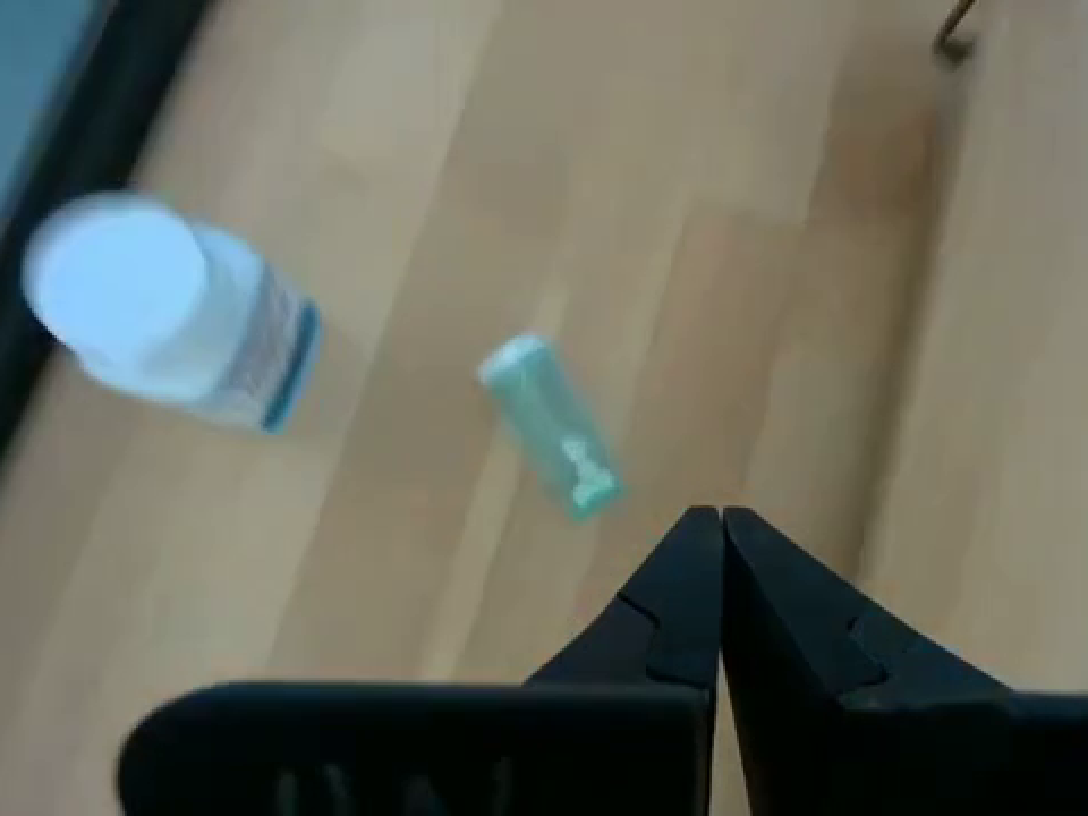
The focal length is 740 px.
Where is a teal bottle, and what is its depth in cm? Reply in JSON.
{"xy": [522, 375], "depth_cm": 25.2}
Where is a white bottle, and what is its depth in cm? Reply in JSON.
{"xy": [184, 327], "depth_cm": 17.6}
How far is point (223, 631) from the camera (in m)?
0.24
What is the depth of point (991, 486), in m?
0.23
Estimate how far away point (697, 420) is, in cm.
27.2
